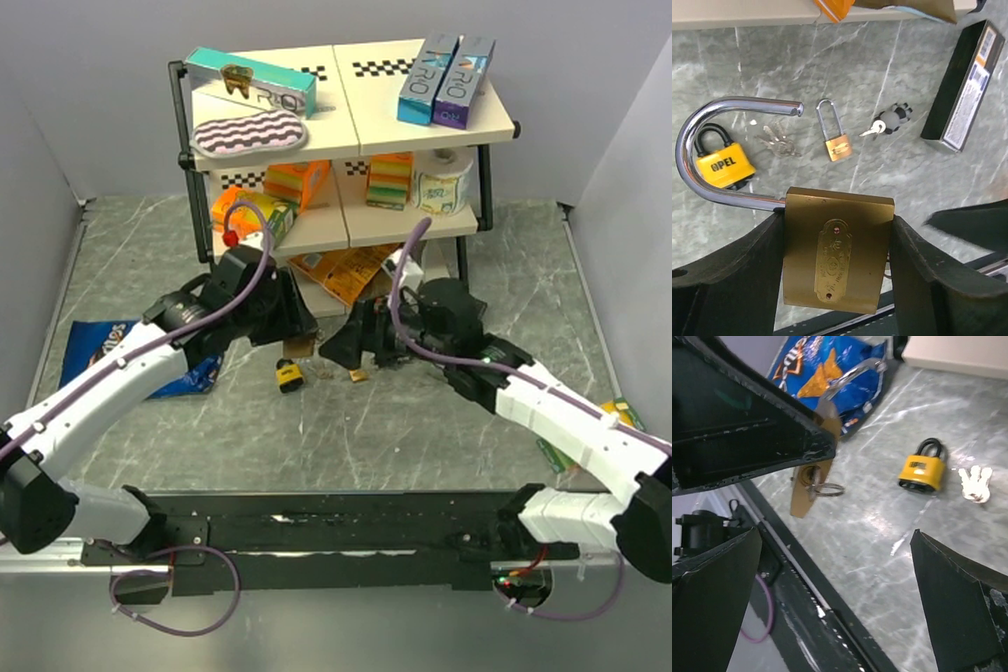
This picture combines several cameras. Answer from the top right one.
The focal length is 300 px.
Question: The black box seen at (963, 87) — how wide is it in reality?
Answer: roughly 0.063 meters

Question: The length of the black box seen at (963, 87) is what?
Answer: roughly 0.191 meters

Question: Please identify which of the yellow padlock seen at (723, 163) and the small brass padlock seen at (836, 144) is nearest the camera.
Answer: the yellow padlock

